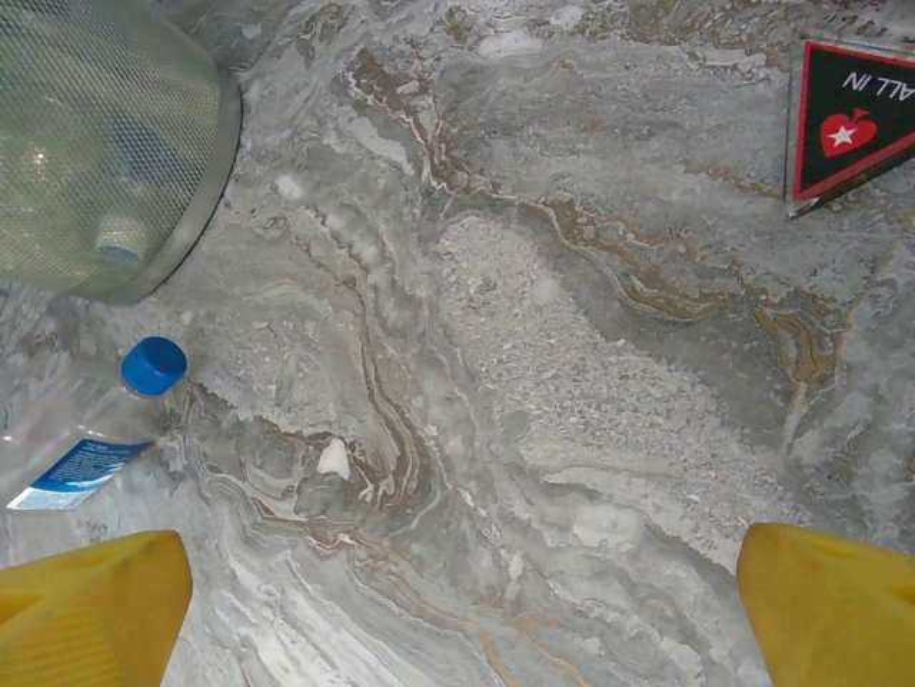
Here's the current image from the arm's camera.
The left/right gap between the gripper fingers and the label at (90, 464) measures 221 millimeters left.
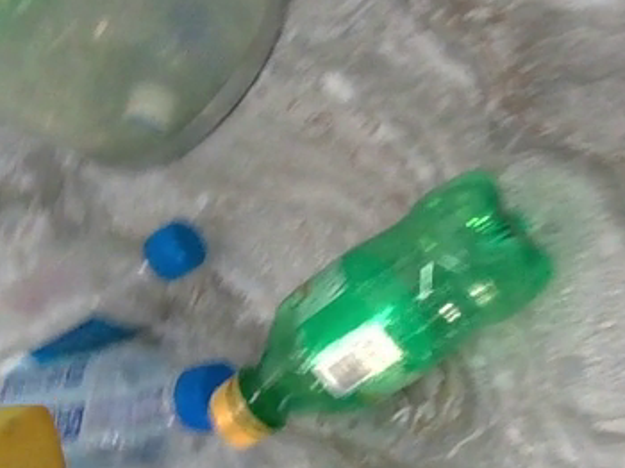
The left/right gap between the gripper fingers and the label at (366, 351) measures 13 millimeters left.
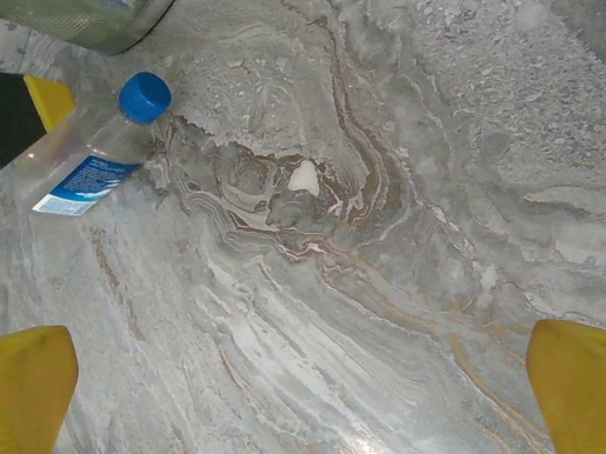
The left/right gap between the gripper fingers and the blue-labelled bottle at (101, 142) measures 135 millimeters left.
